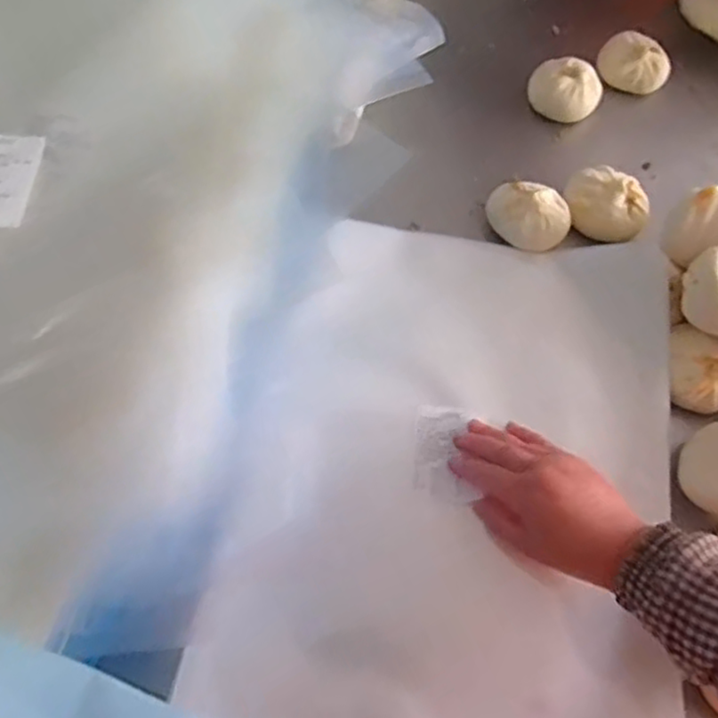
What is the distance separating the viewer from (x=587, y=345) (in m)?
0.609

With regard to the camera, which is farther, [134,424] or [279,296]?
[279,296]

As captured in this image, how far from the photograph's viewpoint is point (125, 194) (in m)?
0.496

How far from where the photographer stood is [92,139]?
50.8 centimetres

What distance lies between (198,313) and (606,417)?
13.68 inches

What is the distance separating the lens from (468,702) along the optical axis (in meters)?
0.507

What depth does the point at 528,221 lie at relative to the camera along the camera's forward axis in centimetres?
64.9

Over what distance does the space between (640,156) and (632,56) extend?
0.118 m

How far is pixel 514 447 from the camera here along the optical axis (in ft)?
1.789

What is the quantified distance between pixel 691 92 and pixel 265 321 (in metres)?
0.616

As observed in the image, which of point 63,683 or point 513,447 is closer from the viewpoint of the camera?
point 63,683

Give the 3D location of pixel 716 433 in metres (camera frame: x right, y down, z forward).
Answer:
(0.286, 0.058, 0.564)

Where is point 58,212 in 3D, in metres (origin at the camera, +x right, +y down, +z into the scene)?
(-0.218, -0.107, 0.488)

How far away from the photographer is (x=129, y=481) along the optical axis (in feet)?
1.444

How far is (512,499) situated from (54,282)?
0.365 metres

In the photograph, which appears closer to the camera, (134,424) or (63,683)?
(63,683)

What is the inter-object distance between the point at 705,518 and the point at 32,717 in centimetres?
48.1

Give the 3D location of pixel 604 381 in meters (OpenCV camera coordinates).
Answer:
(0.210, 0.018, 0.599)

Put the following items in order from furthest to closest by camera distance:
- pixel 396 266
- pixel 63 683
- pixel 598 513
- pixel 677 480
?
pixel 396 266, pixel 677 480, pixel 598 513, pixel 63 683

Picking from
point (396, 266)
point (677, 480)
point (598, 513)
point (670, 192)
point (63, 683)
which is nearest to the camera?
point (63, 683)

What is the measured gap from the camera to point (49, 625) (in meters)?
0.368

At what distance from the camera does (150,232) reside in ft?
1.610

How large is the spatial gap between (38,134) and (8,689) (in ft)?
1.256
